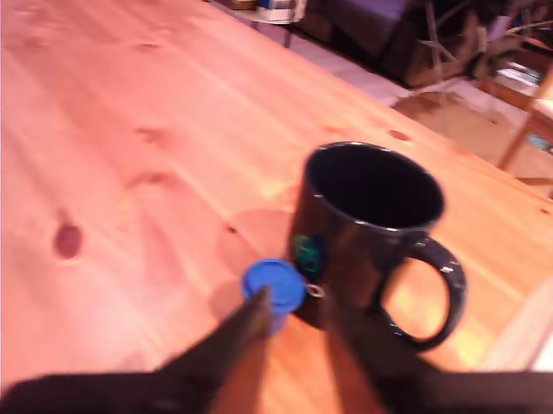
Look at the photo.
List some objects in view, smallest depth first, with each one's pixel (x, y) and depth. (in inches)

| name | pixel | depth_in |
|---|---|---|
| blue plastic bottle cap | [287, 285] | 8.7 |
| black mug | [363, 209] | 11.4 |

